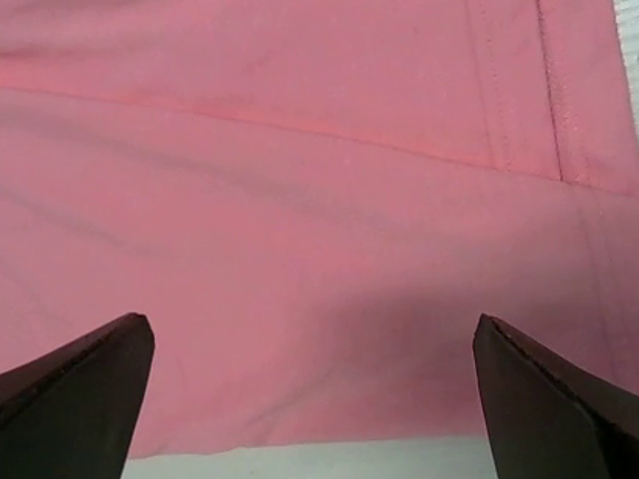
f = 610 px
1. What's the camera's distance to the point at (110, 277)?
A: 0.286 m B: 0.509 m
A: 0.286 m
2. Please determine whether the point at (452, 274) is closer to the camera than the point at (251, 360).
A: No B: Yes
B: Yes
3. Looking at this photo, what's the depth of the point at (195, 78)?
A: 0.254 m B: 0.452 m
A: 0.254 m
